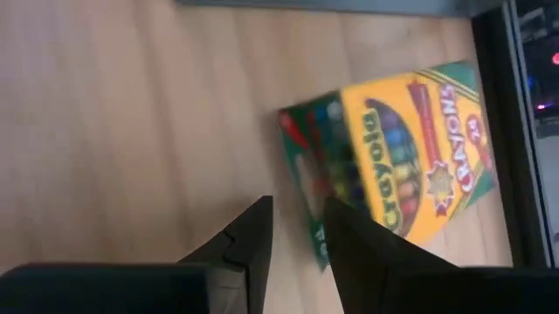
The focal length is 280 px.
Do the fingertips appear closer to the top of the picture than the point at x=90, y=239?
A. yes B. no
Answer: A
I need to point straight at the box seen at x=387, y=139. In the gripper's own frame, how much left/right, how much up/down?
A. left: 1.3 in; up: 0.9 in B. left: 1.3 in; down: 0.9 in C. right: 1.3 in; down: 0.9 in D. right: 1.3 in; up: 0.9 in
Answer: D
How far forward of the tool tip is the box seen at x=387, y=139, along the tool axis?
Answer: 0.5 in.
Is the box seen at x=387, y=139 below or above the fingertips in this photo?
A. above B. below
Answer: A
